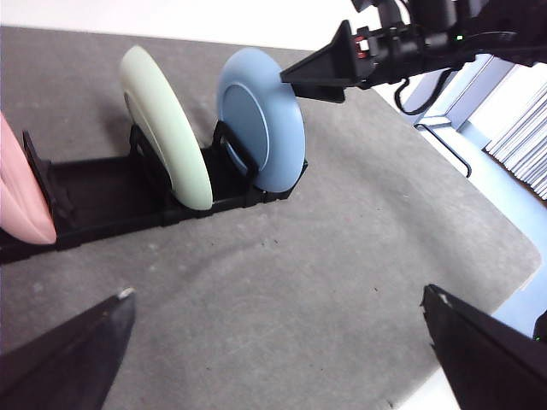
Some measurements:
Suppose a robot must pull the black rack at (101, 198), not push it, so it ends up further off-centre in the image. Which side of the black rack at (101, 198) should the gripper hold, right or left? left
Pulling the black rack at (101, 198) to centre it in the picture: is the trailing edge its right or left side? left
